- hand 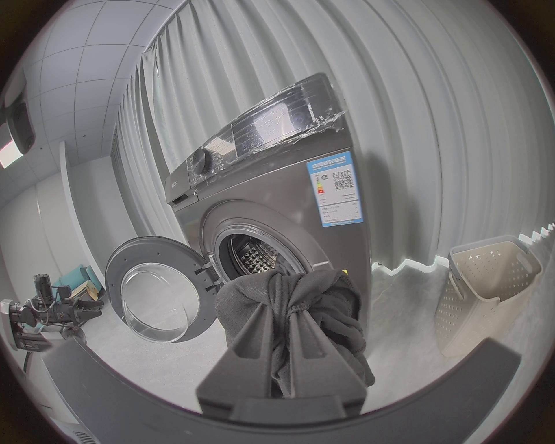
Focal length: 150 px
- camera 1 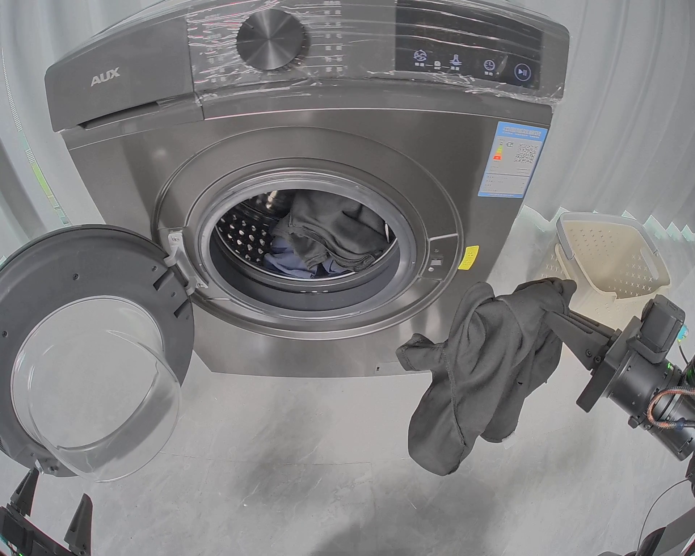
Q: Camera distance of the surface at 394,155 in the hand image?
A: 55.9 cm
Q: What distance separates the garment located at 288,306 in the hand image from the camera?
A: 7.3 cm
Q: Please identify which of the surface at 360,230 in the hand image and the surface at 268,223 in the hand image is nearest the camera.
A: The surface at 360,230 in the hand image
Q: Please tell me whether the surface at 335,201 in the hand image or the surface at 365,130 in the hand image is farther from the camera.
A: The surface at 365,130 in the hand image
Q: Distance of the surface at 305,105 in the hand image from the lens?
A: 18.1 cm
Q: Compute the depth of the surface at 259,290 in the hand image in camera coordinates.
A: 8.0 cm
